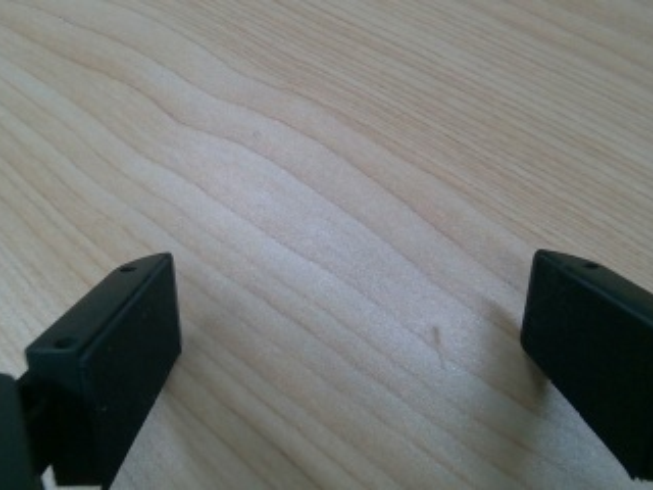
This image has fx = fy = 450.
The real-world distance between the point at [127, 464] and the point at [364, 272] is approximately 2.6 inches.
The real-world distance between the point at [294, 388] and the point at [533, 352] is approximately 2.1 inches.
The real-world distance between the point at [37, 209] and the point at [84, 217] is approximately 0.5 inches.
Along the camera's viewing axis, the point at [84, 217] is 4.6 inches out.
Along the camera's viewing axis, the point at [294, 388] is 3.8 inches out.
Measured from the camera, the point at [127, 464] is 3.5 inches away.
